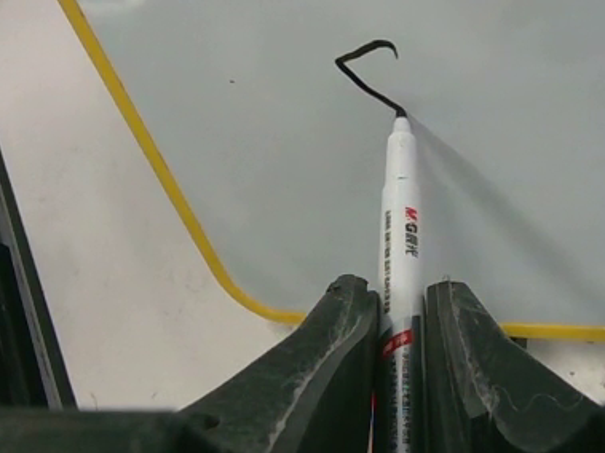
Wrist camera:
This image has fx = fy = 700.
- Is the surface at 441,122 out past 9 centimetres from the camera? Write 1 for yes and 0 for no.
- 1
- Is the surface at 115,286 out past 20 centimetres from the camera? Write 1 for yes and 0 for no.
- 1
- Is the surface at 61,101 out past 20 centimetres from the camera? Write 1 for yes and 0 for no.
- 1
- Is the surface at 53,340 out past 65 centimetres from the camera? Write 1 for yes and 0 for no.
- 0
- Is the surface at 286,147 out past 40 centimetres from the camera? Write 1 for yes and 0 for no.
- 0
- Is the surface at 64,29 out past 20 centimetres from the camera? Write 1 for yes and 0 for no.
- 1
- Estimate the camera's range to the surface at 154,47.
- 22.4 centimetres
